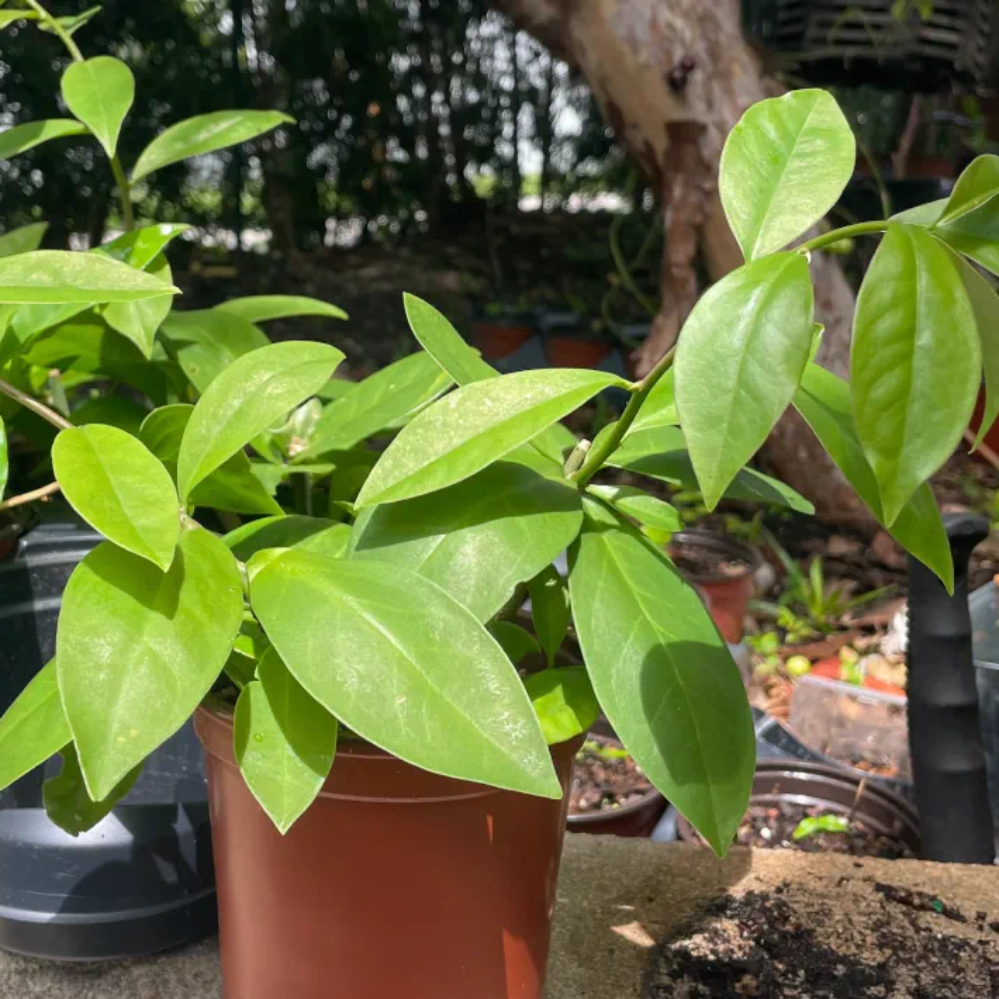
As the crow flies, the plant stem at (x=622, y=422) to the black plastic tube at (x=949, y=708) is 31.4 cm.
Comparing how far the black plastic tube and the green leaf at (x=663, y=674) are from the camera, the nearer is the green leaf.
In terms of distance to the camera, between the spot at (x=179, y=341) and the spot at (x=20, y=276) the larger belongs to the spot at (x=179, y=341).
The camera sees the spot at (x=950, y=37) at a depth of 103.1 cm.
